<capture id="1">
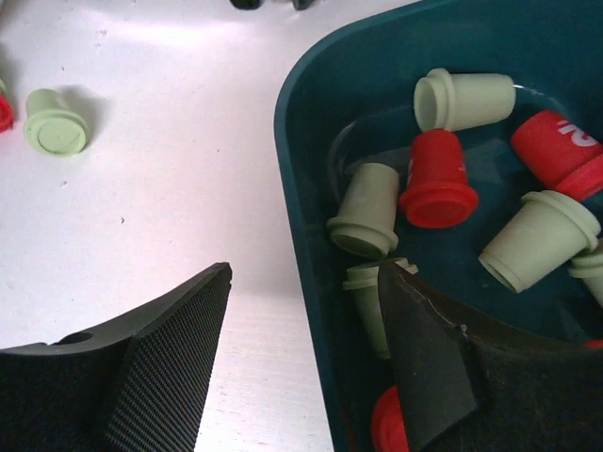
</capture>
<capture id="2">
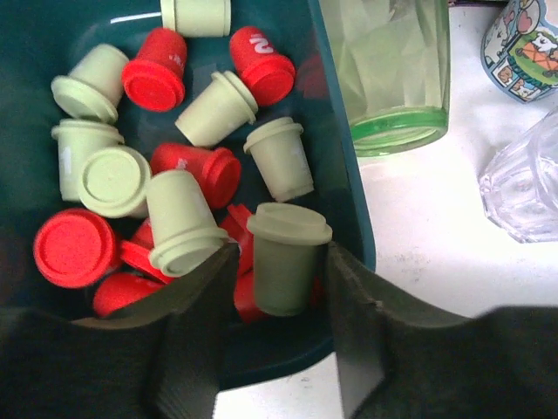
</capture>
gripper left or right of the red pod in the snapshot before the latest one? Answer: Left.
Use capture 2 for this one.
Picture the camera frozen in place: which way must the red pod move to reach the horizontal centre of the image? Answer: Right.
